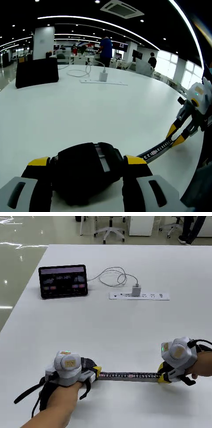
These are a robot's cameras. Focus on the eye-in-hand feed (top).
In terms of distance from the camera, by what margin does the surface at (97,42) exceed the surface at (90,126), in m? about 5.11m
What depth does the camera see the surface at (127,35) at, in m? about 4.33m
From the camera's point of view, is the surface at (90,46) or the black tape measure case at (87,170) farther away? the surface at (90,46)
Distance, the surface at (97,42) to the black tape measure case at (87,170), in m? about 6.87m
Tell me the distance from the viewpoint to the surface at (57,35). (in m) about 4.21m
